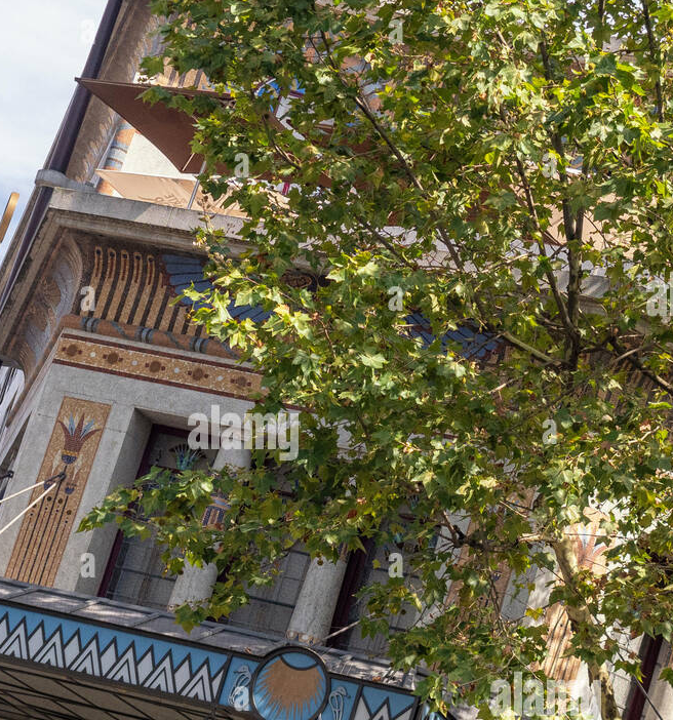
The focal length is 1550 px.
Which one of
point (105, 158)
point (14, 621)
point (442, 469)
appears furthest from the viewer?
point (105, 158)

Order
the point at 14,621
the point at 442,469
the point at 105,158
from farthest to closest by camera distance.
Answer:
the point at 105,158 > the point at 14,621 > the point at 442,469

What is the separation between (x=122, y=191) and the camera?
717 inches

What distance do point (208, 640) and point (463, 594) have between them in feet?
11.0

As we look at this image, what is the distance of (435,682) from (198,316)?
2798 mm

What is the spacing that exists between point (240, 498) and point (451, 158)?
281 centimetres

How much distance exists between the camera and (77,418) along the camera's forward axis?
15.4m

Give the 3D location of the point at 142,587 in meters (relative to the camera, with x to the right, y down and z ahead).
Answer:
(-1.90, 2.22, 14.97)

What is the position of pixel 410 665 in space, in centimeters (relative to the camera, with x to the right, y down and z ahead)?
(48, 197, 991)

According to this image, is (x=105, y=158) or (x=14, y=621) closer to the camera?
(x=14, y=621)

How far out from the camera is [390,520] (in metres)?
12.7

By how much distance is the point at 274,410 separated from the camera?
10077 millimetres

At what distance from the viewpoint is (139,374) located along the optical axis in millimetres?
15398

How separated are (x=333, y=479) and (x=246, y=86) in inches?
116

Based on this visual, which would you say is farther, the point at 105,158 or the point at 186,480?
the point at 105,158

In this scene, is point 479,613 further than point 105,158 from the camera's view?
No

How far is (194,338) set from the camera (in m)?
15.4

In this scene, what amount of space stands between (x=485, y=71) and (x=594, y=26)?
1525 mm

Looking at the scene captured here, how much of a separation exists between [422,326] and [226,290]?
234cm

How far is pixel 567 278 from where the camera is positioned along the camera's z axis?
44.3 ft

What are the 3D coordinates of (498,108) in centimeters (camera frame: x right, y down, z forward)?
(111, -173, 1092)

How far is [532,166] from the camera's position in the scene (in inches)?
474

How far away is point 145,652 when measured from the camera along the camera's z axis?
36.8ft
